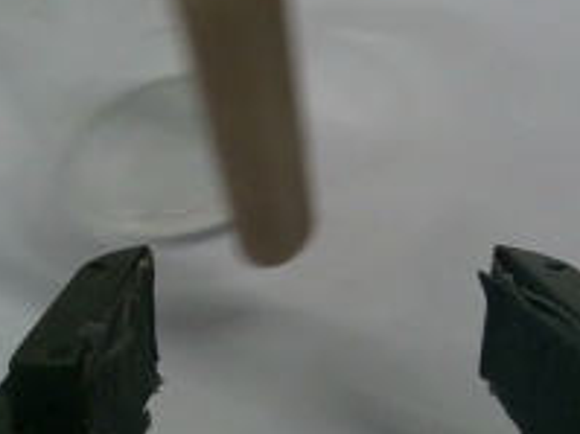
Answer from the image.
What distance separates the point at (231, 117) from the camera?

10.6 cm.

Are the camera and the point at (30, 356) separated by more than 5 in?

No.

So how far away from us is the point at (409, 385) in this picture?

13.7 cm.

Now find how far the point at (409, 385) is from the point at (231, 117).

7.1 cm.

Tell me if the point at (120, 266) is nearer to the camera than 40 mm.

No.

